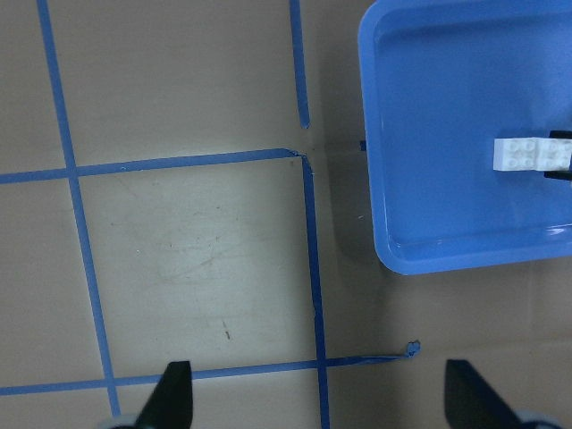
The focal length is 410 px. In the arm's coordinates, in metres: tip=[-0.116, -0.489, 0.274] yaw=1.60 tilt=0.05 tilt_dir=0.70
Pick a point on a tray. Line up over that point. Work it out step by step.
Tray: pixel (447, 133)
Spot straight below the gripper: (293, 230)
Error right in the picture ≈ 0.158 m
Error up in the picture ≈ 0.097 m
Picture right, in the arm's axes = (cos(yaw), sin(yaw)) = (cos(1.60), sin(1.60)) = (-0.029, 1.000)
Picture up, in the arm's axes = (-sin(yaw), cos(yaw)) = (-1.000, -0.029)
Move = error right × picture right + error up × picture up = 0.158 × (-0.029, 1.000) + 0.097 × (-1.000, -0.029) = (-0.102, 0.155) m
Goal = tip + move = (-0.116, -0.489) + (-0.102, 0.155) = (-0.218, -0.334) m
Length of the move = √((-0.102)² + 0.155²) = 0.186 m
Lined up before moving (within 0.02 m)? 0.186 ≥ 0.02, so no
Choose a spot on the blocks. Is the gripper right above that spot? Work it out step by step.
Blocks: pixel (518, 154)
Spot straight below the gripper: (293, 230)
Error right in the picture ≈ 0.222 m
Error up in the picture ≈ 0.076 m
Picture right, in the arm's axes = (cos(yaw), sin(yaw)) = (cos(1.60), sin(1.60)) = (-0.029, 1.000)
Picture up, in the arm's axes = (-sin(yaw), cos(yaw)) = (-1.000, -0.029)
Move = error right × picture right + error up × picture up = 0.222 × (-0.029, 1.000) + 0.076 × (-1.000, -0.029) = (-0.082, 0.220) m
Goal = tip + move = (-0.116, -0.489) + (-0.082, 0.220) = (-0.198, -0.269) m
Length of the move = √((-0.082)² + 0.220²) = 0.235 m
Lined up (within 0.02 m)? 0.235 ≥ 0.02, so no
